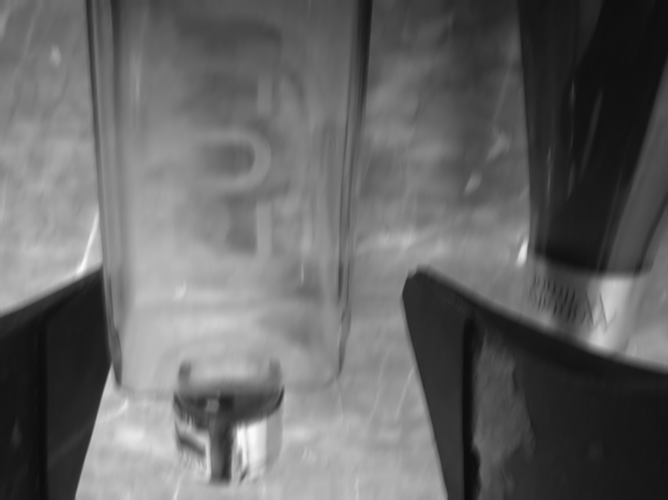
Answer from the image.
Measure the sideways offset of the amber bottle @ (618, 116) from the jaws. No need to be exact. right by 8 centimeters
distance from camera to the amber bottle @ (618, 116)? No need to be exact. 12 centimeters
